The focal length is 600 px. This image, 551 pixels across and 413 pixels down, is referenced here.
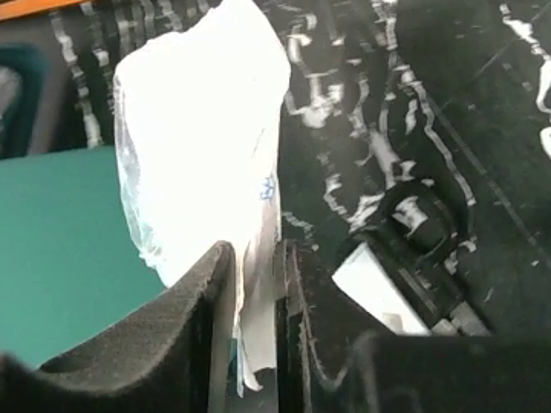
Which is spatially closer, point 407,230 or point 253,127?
point 253,127

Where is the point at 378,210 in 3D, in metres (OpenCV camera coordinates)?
(0.040, 0.001, 0.235)

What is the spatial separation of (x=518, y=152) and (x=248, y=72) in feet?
0.323

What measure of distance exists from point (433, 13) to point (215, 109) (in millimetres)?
94

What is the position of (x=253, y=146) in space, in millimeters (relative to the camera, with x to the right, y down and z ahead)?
(-5, -14, 143)

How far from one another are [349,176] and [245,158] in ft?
0.343

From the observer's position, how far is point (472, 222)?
0.209 meters

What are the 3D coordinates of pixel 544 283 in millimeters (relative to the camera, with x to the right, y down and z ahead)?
(88, 25, 195)

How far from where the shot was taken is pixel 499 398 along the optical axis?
3.2cm

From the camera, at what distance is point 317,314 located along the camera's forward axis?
9.4 centimetres

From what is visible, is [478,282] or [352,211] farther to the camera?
[352,211]

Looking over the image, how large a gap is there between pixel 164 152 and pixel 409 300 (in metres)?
0.111

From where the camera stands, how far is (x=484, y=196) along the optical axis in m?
0.203

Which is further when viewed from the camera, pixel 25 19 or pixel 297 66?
pixel 25 19

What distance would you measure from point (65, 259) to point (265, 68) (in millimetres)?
181

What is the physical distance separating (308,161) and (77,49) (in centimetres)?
19.7

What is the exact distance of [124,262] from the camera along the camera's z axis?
297mm

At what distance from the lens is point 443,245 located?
216 millimetres

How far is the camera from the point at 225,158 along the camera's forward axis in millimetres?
150

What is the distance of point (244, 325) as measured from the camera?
140 mm

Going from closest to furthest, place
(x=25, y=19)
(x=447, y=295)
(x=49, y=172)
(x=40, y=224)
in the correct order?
(x=447, y=295)
(x=40, y=224)
(x=49, y=172)
(x=25, y=19)

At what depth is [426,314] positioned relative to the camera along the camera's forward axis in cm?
22.3

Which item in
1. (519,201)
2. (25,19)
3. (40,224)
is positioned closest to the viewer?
(519,201)
